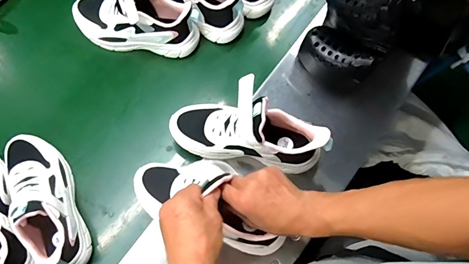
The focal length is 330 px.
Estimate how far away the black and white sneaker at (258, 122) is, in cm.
53.2
